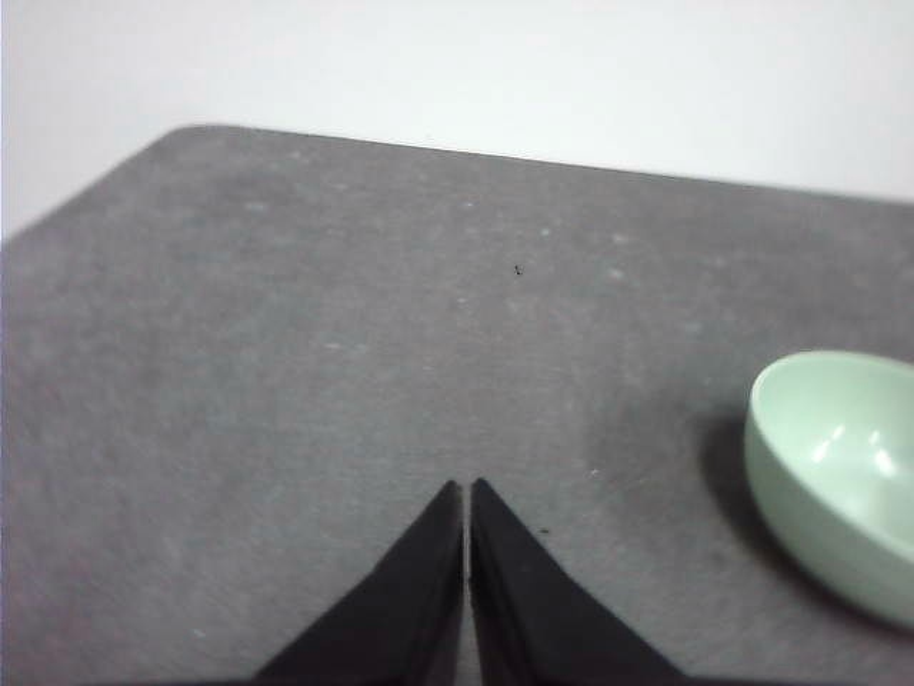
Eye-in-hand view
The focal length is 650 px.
The side of the gripper that the bowl seen at (830, 425) is on is the right.
The depth at the bowl seen at (830, 425) is 31.7 cm.
